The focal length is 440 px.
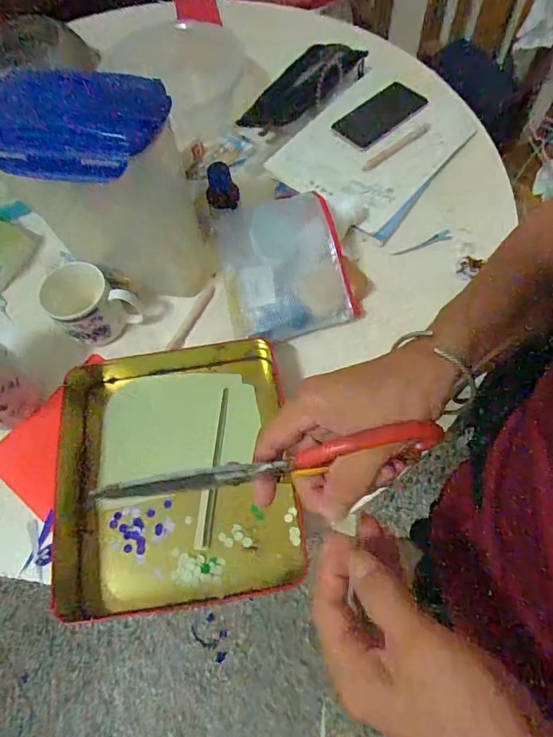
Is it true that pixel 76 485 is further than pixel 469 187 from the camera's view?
No

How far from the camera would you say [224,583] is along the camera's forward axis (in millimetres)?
445

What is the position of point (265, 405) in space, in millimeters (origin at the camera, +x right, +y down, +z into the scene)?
(-14, 45, 535)

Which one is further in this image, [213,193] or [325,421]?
[213,193]

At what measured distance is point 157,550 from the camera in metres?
0.46

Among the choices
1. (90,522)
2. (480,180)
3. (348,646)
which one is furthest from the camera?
(480,180)

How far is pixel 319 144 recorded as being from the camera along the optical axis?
27.22 inches

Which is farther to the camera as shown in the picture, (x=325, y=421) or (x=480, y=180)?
(x=480, y=180)

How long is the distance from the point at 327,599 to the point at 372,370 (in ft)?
0.46

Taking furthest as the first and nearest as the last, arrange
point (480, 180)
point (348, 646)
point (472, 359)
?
point (480, 180) → point (472, 359) → point (348, 646)

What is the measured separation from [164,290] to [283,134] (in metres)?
0.33

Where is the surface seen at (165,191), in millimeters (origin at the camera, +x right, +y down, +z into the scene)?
(-139, -221, 548)

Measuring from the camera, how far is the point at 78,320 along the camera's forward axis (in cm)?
50.8

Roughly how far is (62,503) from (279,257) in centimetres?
37.3

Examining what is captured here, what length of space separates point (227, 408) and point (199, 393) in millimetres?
39

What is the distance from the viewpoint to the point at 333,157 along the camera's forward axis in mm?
678

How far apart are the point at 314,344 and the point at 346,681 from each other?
383 mm

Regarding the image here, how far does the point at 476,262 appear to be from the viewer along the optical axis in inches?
23.36

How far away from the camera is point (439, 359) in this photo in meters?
0.26

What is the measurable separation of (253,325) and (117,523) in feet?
0.89

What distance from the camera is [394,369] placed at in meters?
0.27

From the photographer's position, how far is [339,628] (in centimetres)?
25.0

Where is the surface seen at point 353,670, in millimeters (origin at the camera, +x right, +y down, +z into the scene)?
(41, 160, 232)
